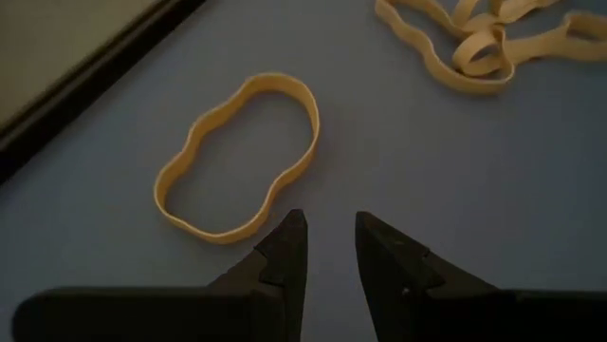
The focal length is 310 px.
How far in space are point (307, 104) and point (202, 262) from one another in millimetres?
137

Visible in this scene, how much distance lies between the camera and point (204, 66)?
0.27 metres

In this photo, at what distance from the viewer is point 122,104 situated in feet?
0.83

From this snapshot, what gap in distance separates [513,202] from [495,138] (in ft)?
0.17

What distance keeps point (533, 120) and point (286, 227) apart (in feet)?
0.79

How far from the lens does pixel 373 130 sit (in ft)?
0.77

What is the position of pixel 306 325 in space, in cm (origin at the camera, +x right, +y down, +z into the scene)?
(0.1, 8.5, 17.2)

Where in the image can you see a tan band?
[240, 156]

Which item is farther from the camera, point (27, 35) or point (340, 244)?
point (27, 35)

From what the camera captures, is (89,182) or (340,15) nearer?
(89,182)

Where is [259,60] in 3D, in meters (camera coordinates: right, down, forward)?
(-0.041, -0.102, 0.274)

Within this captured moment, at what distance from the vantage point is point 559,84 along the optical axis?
0.25 metres

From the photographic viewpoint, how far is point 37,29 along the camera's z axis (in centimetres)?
30.4

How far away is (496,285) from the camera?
0.589 feet

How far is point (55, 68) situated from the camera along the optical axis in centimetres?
27.7

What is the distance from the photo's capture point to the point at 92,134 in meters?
0.24

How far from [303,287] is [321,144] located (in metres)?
0.15

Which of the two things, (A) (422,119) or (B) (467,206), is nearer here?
(B) (467,206)
